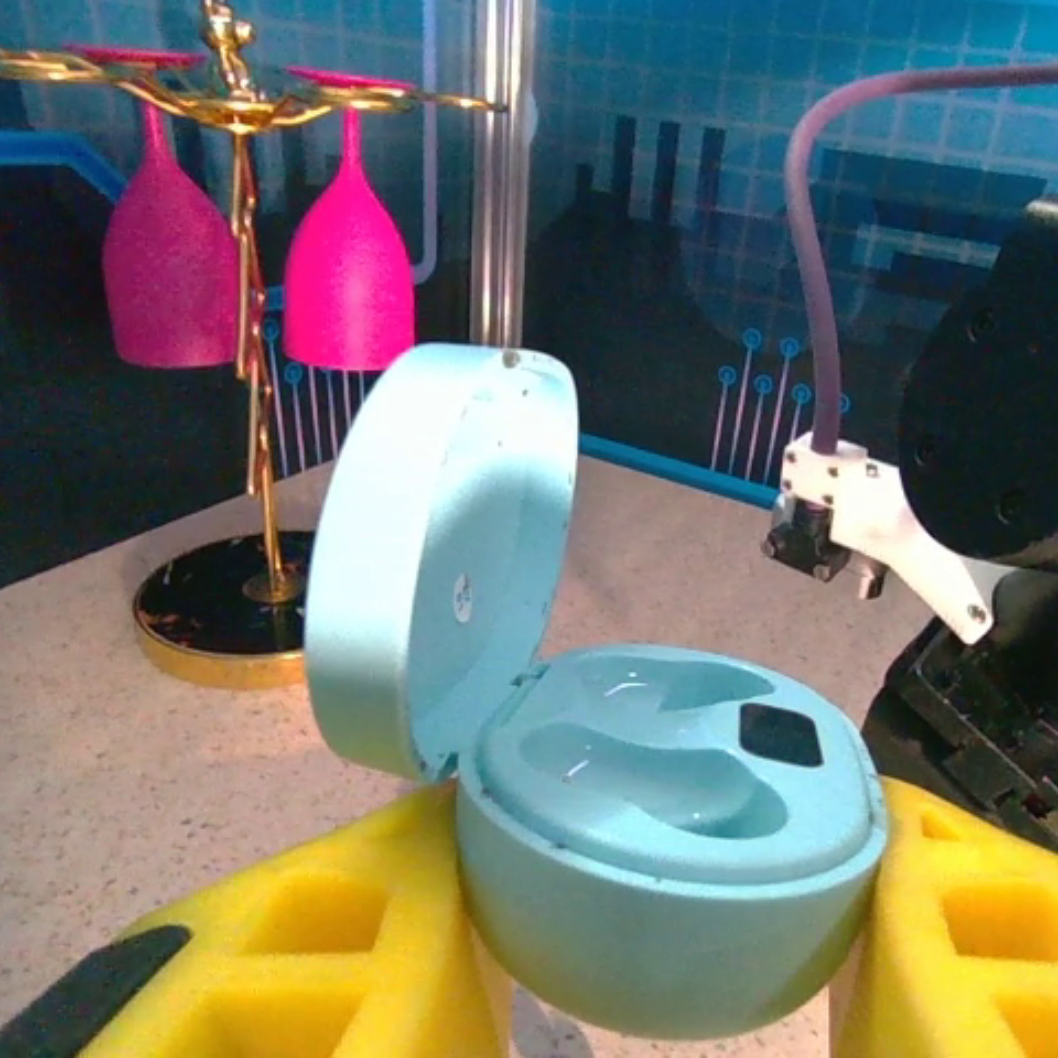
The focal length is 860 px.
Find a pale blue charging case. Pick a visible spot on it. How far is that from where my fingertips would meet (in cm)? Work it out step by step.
Where the fingertips would meet: pixel (668, 842), depth: about 9.3 cm
Pale blue charging case: pixel (664, 920), depth: about 6.2 cm
Ahead = object depth - fingertip depth = 6.2 - 9.3 = -3.1 cm
Right of the fingertips: about -0.1 cm
Down from the fingertips: about -0.6 cm
Straight-line distance = sqrt(ahead^2 + right^2 + down^2) = sqrt((-3.1)^2 + (-0.1)^2 + (-0.6)^2) = 3.2 cm
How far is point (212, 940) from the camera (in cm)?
6.7
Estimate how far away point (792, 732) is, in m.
0.088
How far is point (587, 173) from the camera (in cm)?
79.4
